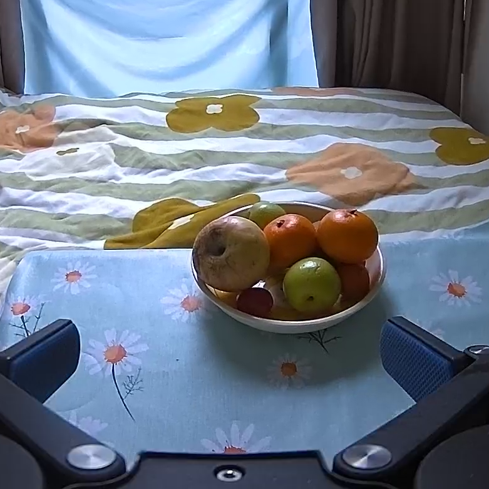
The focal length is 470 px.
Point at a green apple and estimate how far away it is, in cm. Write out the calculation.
Position in the image: (311, 287)
Opposite edges: (286, 297), (337, 274)
Span in the image = √((337 - 286)² + (297 - 274)²) = 56 px
Actual span ≈ 5.2 cm
Distance from the camera = focal length · actual span / span in the image = 470 · 5.2 / 56 = 43.6 cm
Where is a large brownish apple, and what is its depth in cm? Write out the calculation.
Position in the image: (231, 253)
Opposite edges: (193, 253), (269, 253)
Span in the image = 269 - 193 = 76 px
Actual span ≈ 7.1 cm
Distance from the camera = focal length · actual span / span in the image = 470 · 7.1 / 76 = 43.9 cm
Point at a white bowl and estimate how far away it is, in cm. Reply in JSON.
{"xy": [377, 267], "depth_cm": 45.9}
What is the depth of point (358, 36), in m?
1.523
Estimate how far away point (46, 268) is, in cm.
51.8
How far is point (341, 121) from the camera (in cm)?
125.3
